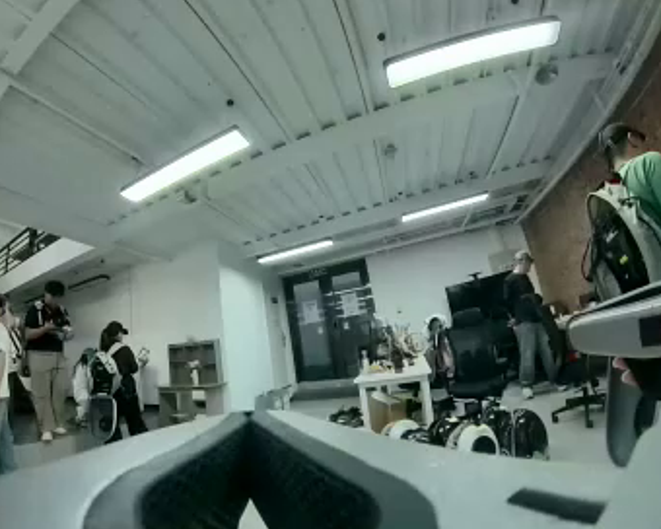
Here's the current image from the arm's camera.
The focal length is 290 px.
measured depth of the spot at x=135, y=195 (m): 2.07
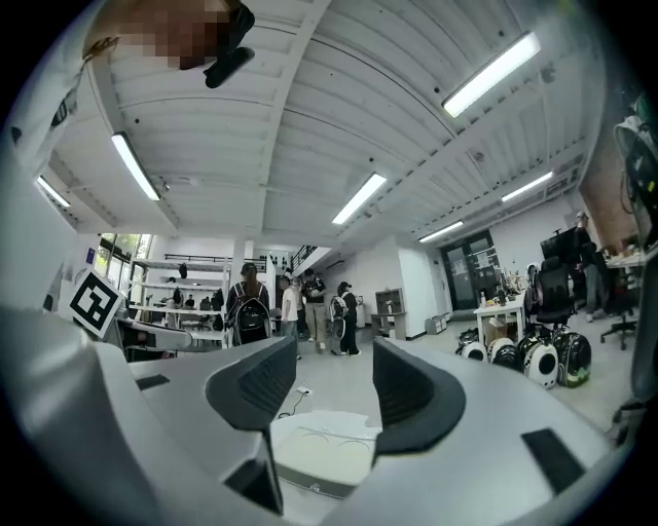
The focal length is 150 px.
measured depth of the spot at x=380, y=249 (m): 4.67
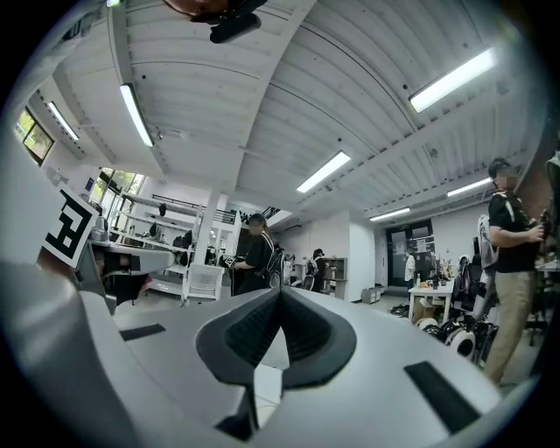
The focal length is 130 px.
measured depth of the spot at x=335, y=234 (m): 4.30
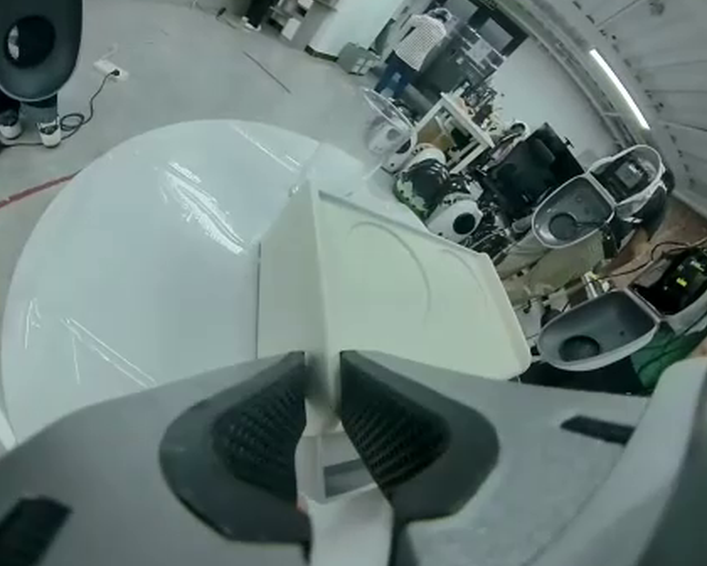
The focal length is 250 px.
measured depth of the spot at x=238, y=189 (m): 0.22
